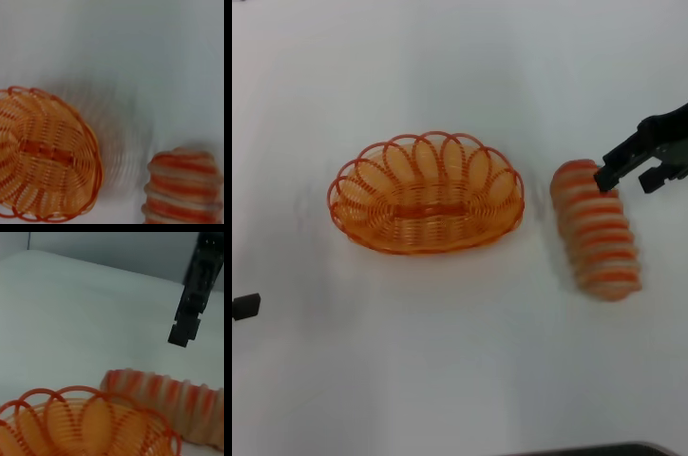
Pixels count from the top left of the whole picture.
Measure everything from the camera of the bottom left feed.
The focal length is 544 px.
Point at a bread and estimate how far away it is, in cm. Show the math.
Pixel: (186, 406)
Opposite edges: (176, 431), (189, 384)
Size in the image = √((189 - 176)² + (431 - 384)²) = 49 px
True size ≈ 4.1 cm
Depth = focal length × true size / size in the image = 544 × 4.1 / 49 = 45.5 cm
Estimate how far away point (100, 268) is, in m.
0.860
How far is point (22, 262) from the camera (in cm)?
84.8
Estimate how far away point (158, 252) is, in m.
0.856
